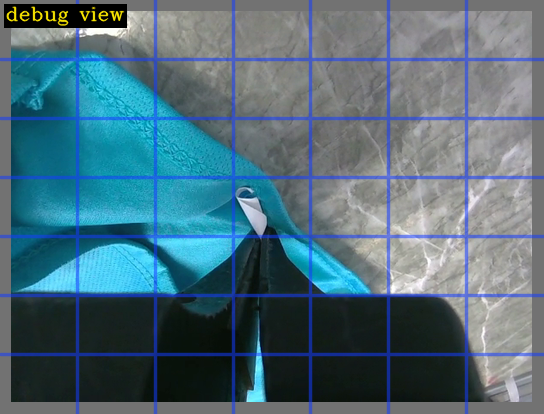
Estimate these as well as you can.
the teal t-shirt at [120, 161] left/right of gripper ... left
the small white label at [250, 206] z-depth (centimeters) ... 13
